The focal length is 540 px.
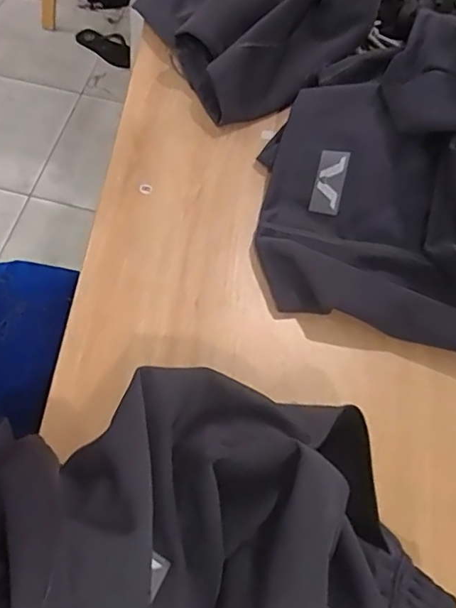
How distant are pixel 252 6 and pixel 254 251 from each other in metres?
0.306

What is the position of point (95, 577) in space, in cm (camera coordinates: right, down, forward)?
(-6.1, 12.3, 25.9)

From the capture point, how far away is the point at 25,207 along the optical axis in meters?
1.338

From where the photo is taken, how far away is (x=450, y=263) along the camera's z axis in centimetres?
44.7

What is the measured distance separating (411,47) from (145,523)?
43.8 cm

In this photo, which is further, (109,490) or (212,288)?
(212,288)

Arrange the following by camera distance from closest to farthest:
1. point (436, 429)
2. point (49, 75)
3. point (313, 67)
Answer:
point (436, 429)
point (313, 67)
point (49, 75)

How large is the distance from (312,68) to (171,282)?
0.281 meters

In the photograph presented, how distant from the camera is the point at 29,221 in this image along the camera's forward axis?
4.328 feet

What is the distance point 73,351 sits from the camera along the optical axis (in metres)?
0.411

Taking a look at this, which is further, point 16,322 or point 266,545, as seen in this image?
point 16,322

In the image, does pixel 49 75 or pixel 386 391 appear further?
pixel 49 75

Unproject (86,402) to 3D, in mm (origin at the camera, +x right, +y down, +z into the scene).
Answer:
(-101, 69, 390)

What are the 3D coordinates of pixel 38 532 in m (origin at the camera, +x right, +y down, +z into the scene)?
(-0.090, 0.107, 0.266)

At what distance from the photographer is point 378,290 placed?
1.452ft

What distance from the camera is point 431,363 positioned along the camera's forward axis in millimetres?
447

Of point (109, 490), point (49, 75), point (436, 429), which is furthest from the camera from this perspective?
point (49, 75)

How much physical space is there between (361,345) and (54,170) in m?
1.188

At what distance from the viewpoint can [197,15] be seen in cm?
56.3

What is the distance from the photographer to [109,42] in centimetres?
160.3

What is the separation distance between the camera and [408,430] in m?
0.426

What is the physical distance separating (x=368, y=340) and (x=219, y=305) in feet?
0.398

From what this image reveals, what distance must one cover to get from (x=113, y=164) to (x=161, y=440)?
0.277m
